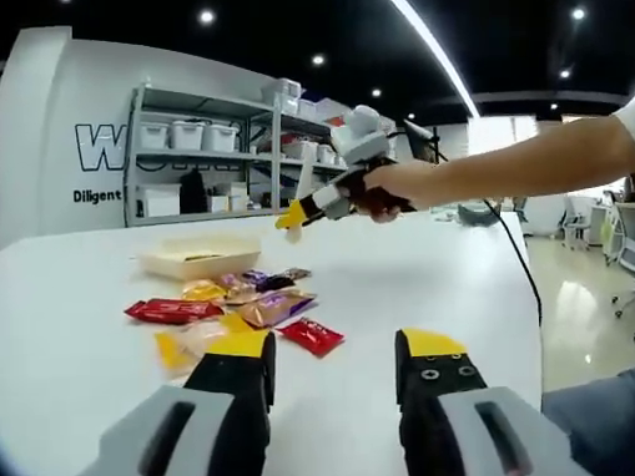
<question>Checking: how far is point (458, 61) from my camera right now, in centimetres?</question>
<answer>279.1</answer>
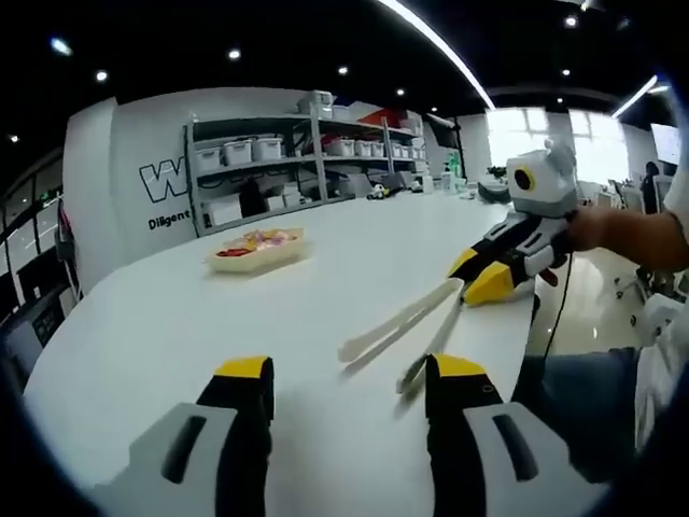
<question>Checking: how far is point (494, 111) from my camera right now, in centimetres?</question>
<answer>353.2</answer>
